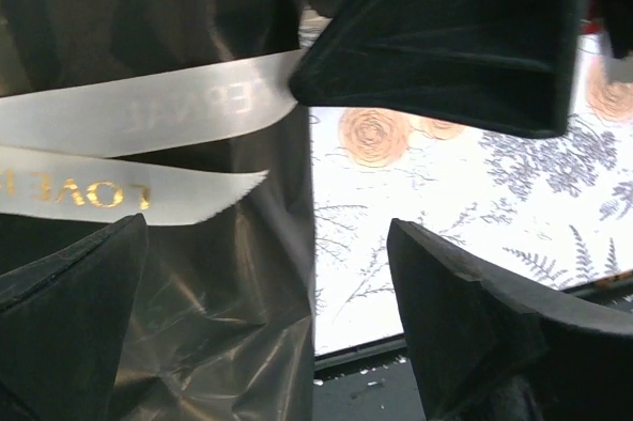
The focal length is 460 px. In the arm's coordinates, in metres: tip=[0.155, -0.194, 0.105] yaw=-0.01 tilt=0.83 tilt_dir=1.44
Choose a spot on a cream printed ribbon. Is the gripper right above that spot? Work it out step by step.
Cream printed ribbon: pixel (4, 155)
Spot straight below the gripper: (257, 218)
Gap right in the picture ≈ -0.085 m
Gap up in the picture ≈ 0.025 m
Picture right, in the arm's axes = (cos(yaw), sin(yaw)) = (cos(-0.01), sin(-0.01)) = (1.000, -0.010)
Picture up, in the arm's axes = (-sin(yaw), cos(yaw)) = (0.010, 1.000)
Move = gap right × picture right + gap up × picture up = -0.085 × (1.000, -0.010) + 0.025 × (0.010, 1.000) = (-0.085, 0.026) m
Target = tip + move = (0.155, -0.194) + (-0.085, 0.026) = (0.070, -0.168) m
Distance to move = √((-0.085)² + 0.026²) = 0.089 m
Lined up (within 0.02 m)? 0.089 ≥ 0.02, so no
